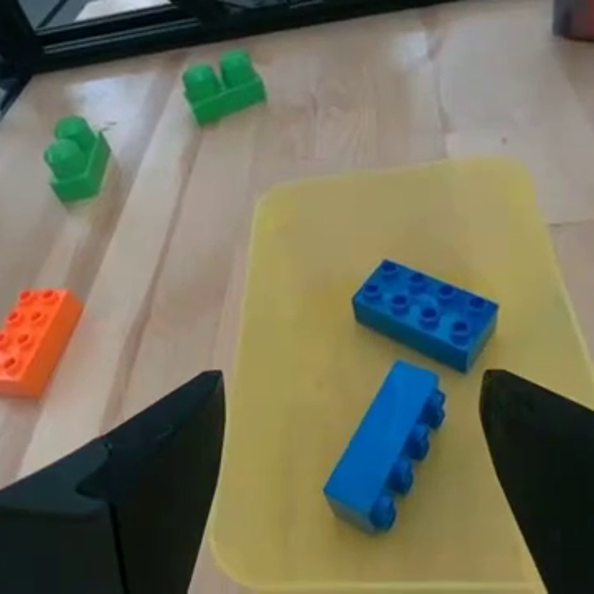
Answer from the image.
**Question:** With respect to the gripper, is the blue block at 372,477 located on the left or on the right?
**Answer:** right

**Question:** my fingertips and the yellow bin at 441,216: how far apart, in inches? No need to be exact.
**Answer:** 7

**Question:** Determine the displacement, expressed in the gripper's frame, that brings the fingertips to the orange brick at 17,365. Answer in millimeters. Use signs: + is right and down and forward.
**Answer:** [-160, 75, 155]

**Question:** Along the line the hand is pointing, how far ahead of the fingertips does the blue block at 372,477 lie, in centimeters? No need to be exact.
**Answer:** 7

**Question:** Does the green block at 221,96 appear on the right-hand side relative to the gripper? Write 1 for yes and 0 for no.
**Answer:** 0

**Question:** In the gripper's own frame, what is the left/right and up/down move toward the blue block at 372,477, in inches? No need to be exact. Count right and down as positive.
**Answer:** [1, 3]

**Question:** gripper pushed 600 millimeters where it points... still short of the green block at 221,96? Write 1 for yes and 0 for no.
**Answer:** 0

